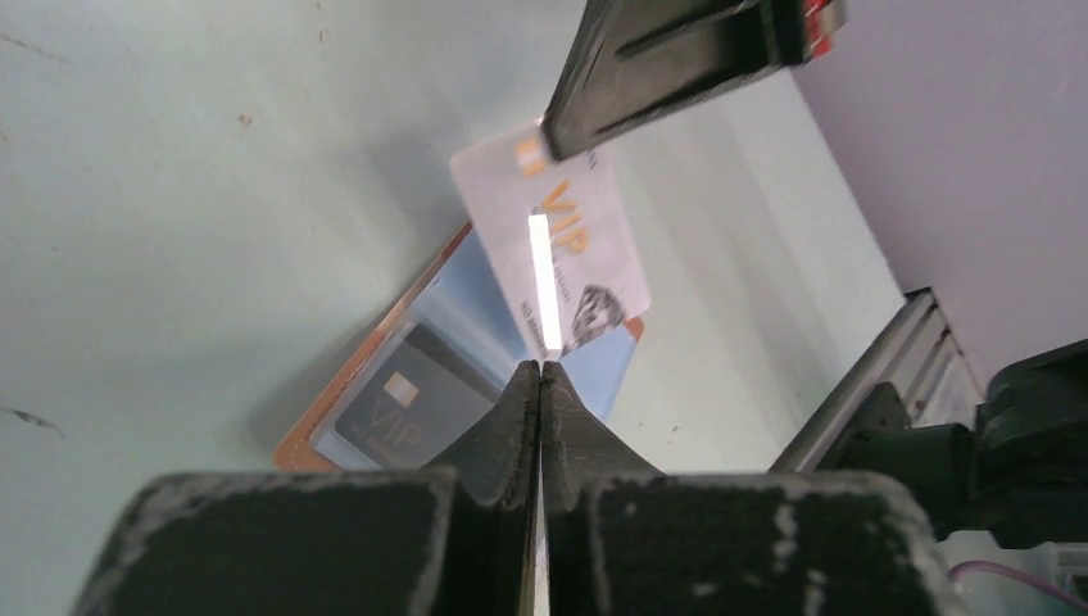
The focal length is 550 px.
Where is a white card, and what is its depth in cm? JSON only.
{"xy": [545, 204], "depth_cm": 19.2}
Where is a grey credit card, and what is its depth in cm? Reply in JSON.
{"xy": [425, 397], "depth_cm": 19.9}
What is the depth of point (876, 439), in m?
0.36
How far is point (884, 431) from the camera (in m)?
0.37
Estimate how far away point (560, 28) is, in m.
0.33
